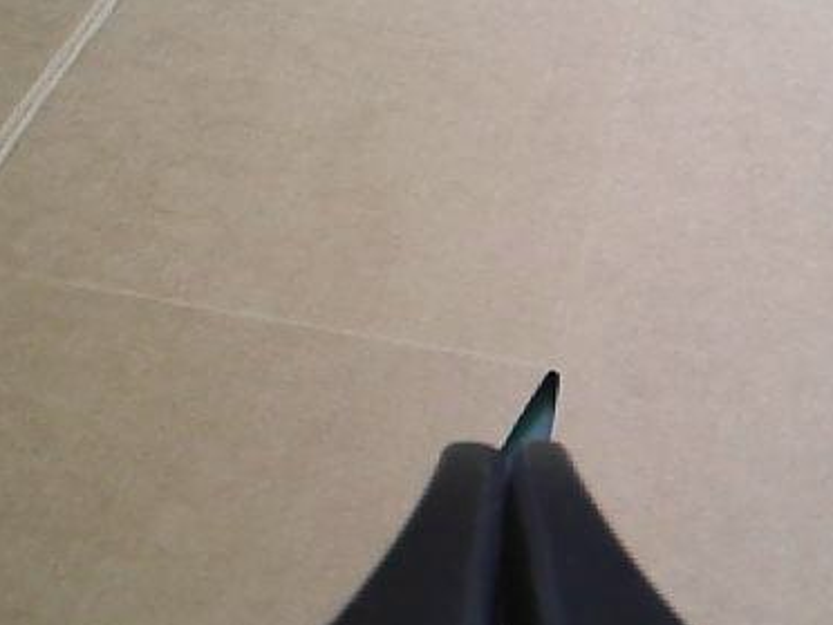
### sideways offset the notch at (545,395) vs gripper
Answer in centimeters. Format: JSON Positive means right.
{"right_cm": 1.1}

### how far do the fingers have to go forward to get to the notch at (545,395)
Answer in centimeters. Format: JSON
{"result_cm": 14.6}

